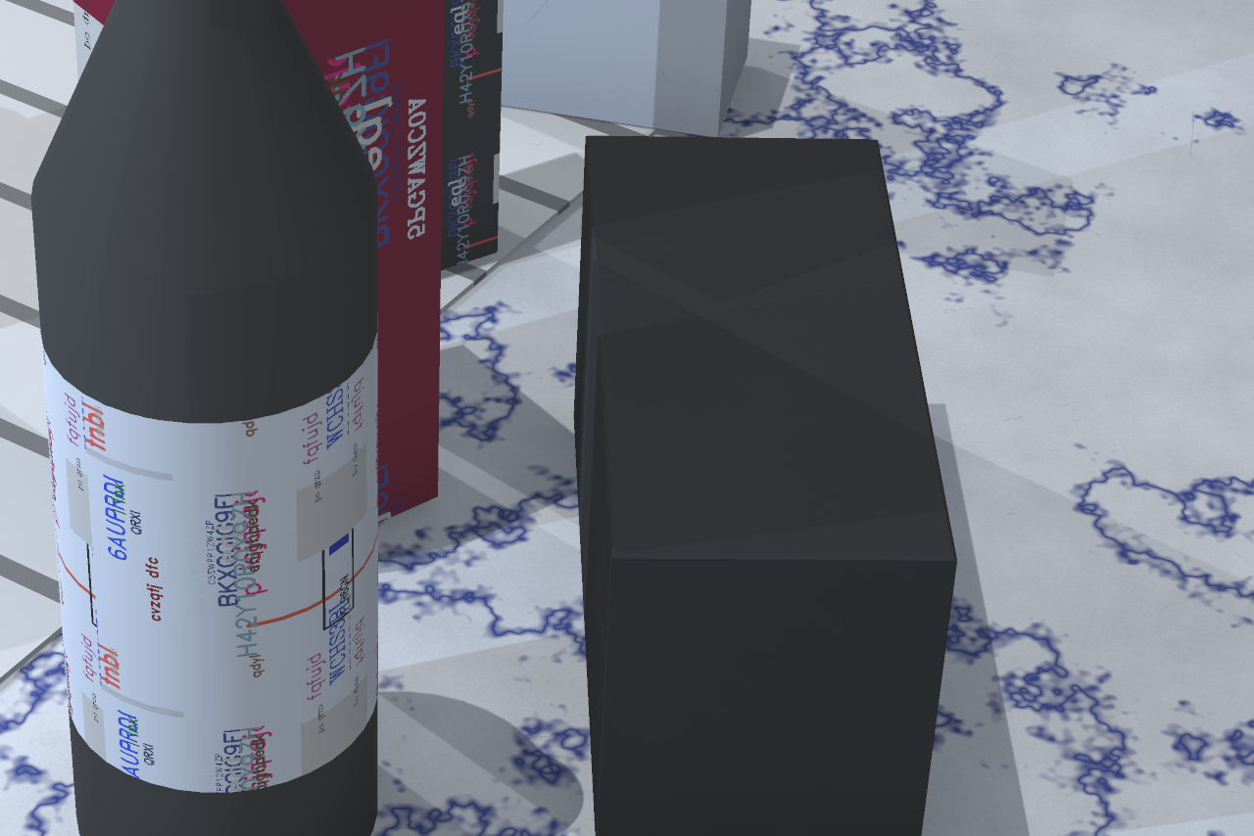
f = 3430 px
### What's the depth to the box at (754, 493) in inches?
about 32.3 inches

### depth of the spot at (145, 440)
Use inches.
about 29.7 inches

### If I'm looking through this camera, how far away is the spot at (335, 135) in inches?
about 29.2 inches

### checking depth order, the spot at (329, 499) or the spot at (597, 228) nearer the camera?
the spot at (329, 499)

